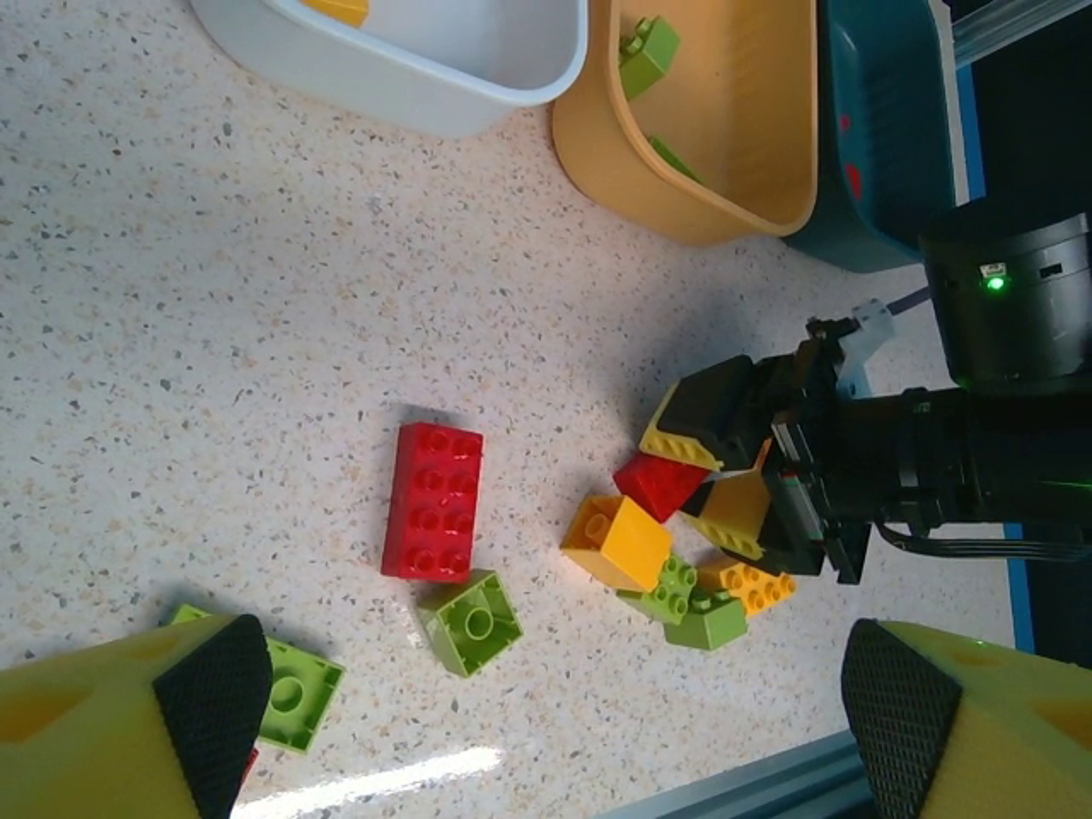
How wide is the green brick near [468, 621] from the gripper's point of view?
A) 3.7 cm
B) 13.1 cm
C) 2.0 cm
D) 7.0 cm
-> A) 3.7 cm
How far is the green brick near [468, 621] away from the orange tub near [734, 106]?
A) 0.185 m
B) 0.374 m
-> B) 0.374 m
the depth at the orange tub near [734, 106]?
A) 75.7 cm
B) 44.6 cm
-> B) 44.6 cm
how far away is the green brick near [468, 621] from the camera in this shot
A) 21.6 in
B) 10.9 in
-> B) 10.9 in
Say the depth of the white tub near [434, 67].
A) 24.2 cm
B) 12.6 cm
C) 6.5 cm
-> A) 24.2 cm
